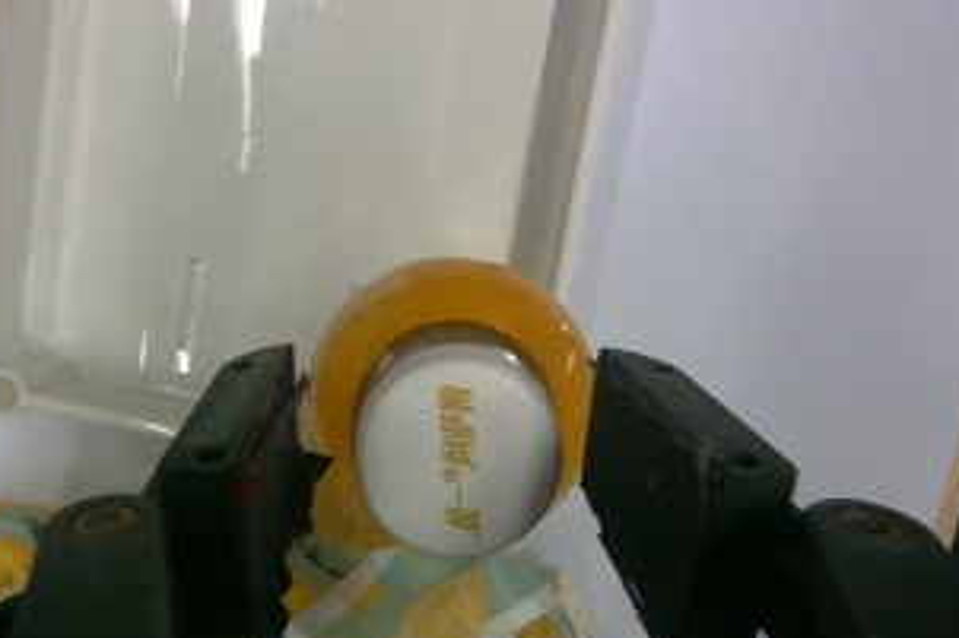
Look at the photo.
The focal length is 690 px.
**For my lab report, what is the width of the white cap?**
28 millimetres

